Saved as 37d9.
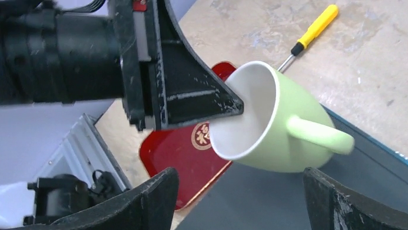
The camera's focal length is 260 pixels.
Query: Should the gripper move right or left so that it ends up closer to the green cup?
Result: Right.
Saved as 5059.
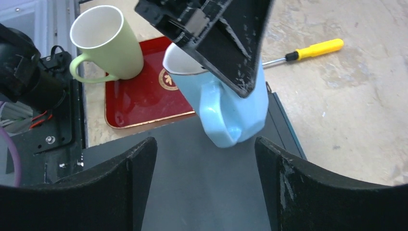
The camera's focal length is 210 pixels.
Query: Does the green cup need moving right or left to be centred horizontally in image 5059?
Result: Right.
